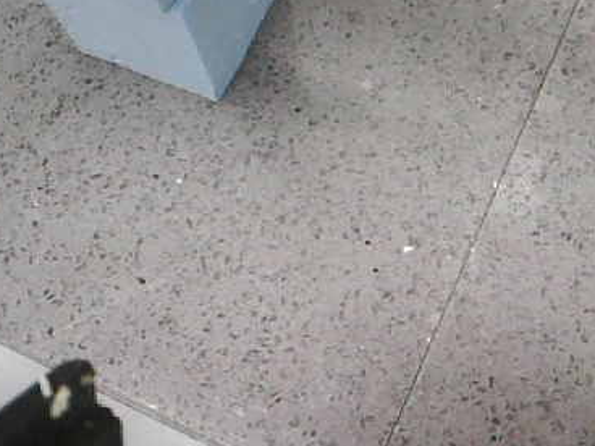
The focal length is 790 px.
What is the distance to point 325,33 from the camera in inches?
12.39

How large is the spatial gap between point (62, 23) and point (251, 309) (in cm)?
12.7

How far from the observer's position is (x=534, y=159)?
288 mm

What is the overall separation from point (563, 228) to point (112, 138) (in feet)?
0.562

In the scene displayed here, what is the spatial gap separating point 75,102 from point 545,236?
185 millimetres

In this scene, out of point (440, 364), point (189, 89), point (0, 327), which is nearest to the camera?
point (440, 364)

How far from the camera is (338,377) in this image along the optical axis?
271 mm

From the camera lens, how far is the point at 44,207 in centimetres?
30.3

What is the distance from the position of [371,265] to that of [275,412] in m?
0.060

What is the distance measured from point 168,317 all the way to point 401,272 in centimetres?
8.3

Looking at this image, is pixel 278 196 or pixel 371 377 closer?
pixel 371 377

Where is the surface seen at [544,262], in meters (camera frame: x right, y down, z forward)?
(0.087, 0.014, 0.276)

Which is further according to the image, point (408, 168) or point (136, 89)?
point (136, 89)

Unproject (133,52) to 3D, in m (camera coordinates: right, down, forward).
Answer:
(-0.061, -0.063, 0.300)

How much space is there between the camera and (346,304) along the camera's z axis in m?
0.279

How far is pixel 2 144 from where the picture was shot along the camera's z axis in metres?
0.314

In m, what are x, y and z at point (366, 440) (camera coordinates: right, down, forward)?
(0.023, 0.071, 0.264)

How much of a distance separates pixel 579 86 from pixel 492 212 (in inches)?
2.45

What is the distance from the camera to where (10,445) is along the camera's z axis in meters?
0.092

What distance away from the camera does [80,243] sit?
0.297 meters

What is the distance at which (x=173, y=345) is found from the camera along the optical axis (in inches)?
11.07

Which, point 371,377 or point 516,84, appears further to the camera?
point 516,84

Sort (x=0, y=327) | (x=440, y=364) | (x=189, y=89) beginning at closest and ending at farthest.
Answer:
(x=440, y=364) → (x=0, y=327) → (x=189, y=89)
